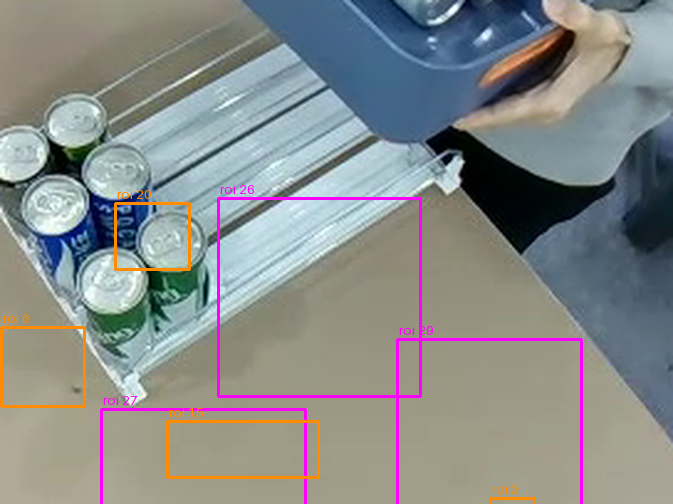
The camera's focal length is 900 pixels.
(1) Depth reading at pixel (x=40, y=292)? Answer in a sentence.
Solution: The camera is 30.1in from pixel (x=40, y=292).
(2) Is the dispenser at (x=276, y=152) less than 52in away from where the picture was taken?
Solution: yes
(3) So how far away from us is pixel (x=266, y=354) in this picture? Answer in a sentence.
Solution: It's 30.2in away.
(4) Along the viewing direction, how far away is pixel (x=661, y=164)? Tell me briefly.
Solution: 76.7in or so.
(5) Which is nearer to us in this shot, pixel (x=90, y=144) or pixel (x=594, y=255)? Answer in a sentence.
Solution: Pixel (x=90, y=144) is in front.
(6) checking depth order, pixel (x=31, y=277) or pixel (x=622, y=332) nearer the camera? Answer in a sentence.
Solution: I'd say pixel (x=31, y=277).
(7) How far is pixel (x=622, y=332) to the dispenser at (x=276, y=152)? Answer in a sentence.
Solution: That's roughly 48.4in.
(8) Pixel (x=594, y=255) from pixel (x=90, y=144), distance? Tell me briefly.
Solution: Around 56.6in, point to point.
